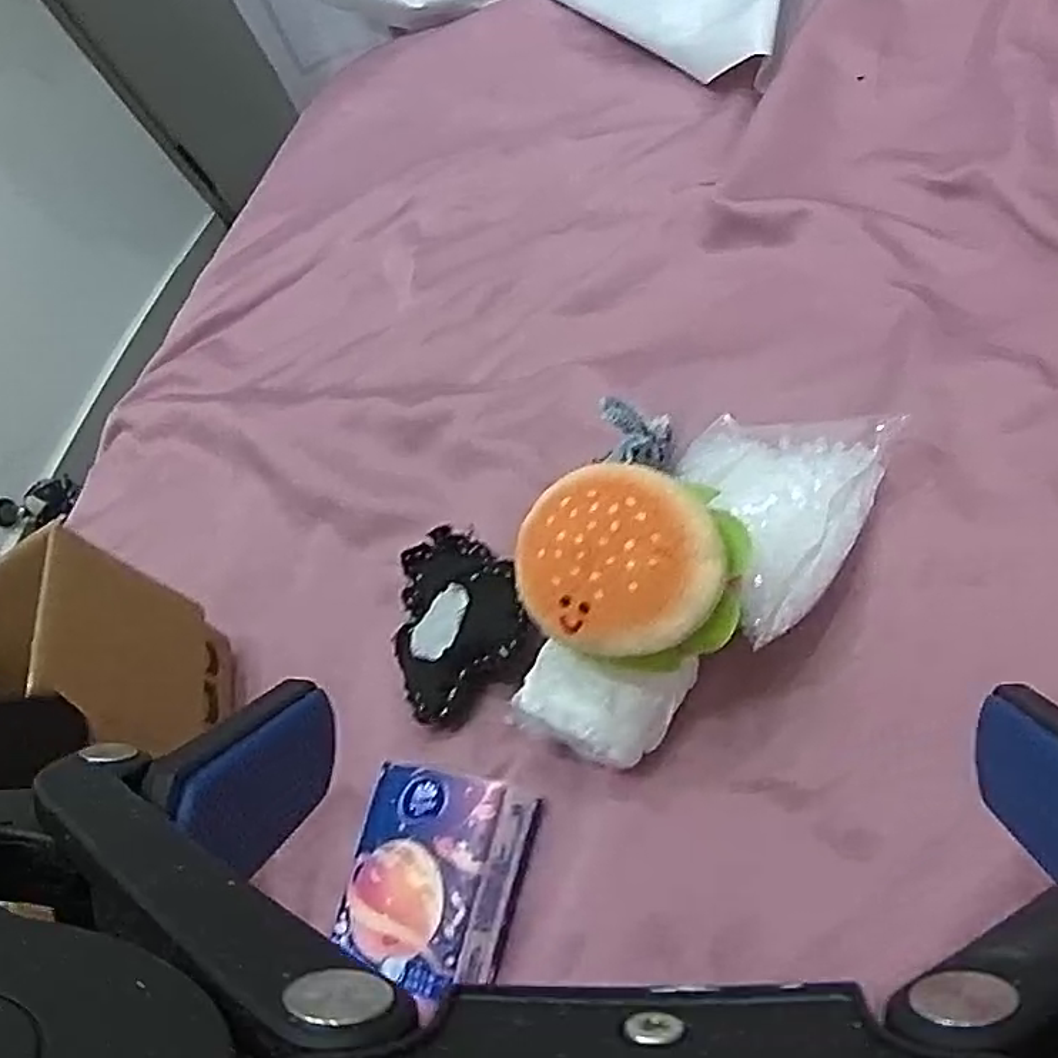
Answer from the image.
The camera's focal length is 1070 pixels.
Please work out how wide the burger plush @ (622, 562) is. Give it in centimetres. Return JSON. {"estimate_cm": 6.1}
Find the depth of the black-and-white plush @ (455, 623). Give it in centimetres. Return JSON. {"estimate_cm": 33.2}
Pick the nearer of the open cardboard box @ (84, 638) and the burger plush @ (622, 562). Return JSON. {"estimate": "burger plush"}
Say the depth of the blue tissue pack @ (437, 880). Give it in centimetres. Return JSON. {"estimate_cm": 27.6}
